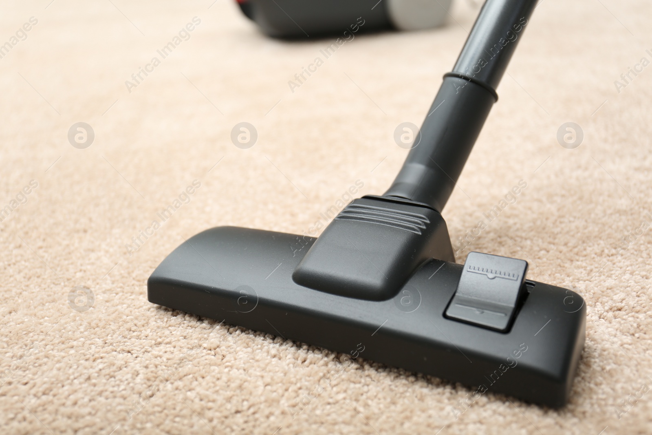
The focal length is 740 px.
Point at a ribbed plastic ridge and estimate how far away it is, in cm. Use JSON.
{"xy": [385, 217], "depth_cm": 46.9}
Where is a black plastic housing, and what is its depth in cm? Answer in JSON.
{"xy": [385, 325], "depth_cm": 41.3}
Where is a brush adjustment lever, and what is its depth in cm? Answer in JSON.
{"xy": [489, 291], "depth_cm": 41.6}
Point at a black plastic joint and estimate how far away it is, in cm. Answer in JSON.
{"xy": [374, 249], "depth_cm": 44.4}
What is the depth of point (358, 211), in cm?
48.0
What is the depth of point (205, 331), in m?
0.475
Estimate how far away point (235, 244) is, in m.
0.493
